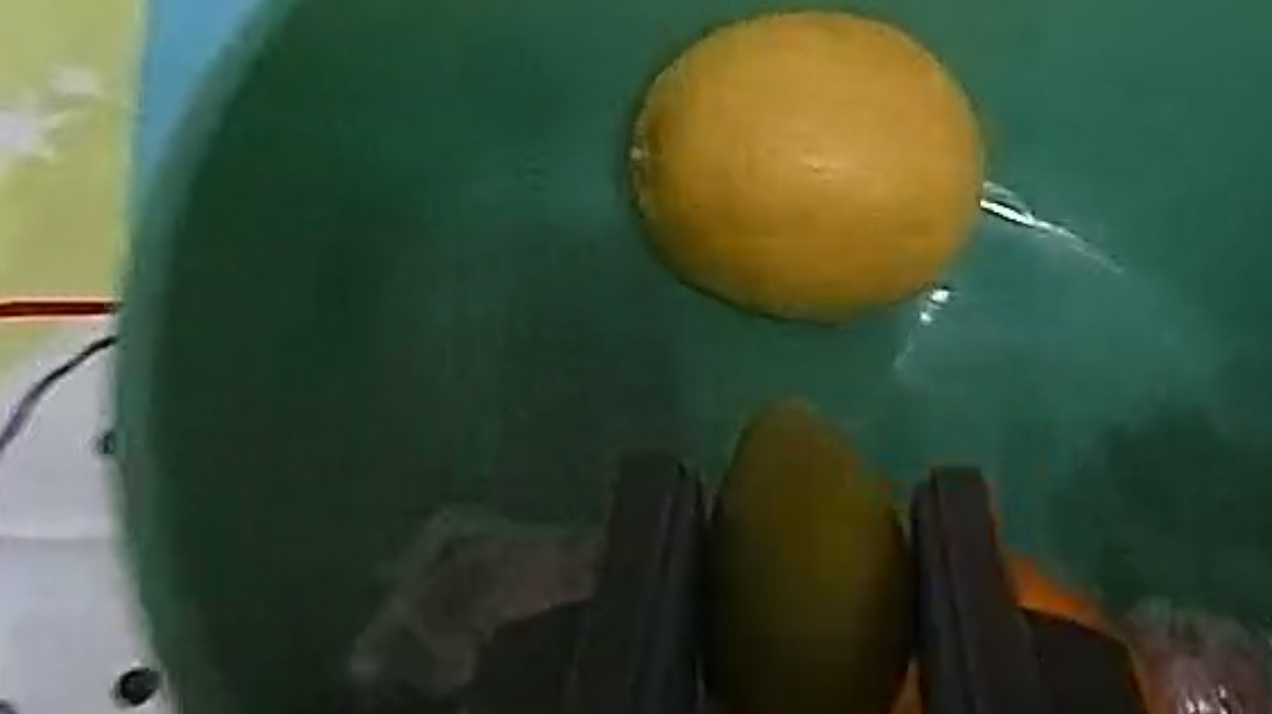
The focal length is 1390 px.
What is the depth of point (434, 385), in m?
0.209
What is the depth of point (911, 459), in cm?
23.6
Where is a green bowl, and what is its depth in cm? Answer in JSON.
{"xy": [1250, 288], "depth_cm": 25.0}
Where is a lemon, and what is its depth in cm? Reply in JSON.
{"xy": [798, 157], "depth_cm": 21.8}
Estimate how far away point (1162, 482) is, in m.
0.242
